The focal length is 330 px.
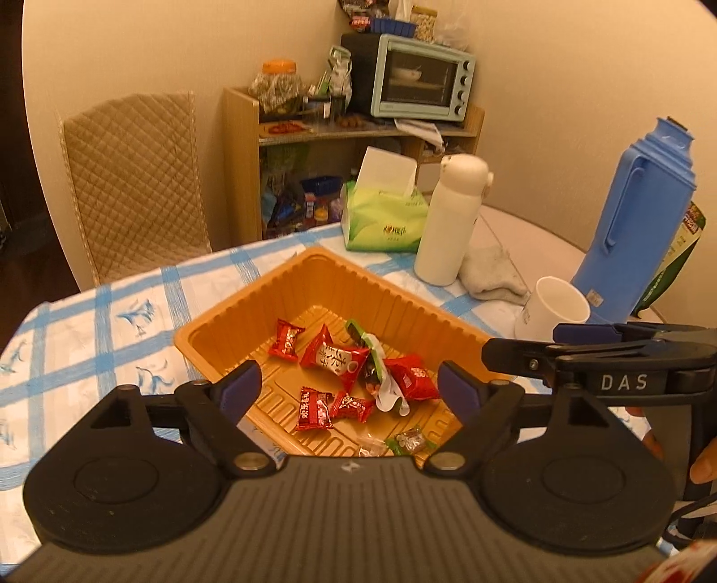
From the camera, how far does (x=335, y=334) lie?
0.401 metres

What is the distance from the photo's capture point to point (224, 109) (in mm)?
1008

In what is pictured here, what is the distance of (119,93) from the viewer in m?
0.791

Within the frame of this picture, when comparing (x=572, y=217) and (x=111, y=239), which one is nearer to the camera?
(x=111, y=239)

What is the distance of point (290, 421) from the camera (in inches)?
11.99

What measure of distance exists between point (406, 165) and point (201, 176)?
3.228 feet

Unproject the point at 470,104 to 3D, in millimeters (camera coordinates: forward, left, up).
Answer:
(1179, -498, 742)

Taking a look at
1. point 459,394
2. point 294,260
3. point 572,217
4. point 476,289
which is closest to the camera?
point 459,394

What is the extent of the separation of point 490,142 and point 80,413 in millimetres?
1453

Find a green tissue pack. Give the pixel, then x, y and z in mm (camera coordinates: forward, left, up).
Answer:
(385, 220), at (507, -54, 97)

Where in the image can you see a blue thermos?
[636, 224]

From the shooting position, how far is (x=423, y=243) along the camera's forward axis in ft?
1.556

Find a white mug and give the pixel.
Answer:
[553, 309]

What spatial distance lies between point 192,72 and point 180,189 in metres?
0.436

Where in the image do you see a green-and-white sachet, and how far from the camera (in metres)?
[381,376], 0.321 metres

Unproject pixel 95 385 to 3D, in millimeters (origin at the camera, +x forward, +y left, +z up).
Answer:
(289, 293, -117)

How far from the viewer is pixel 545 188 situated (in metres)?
1.037

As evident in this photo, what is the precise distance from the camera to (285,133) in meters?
0.859

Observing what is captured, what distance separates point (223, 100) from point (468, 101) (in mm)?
963

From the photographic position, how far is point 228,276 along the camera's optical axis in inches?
18.04

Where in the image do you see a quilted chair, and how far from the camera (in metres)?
[134, 179], 0.830 metres

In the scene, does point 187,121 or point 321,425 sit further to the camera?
point 187,121

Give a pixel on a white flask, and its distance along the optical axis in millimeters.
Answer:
(448, 224), 430 millimeters
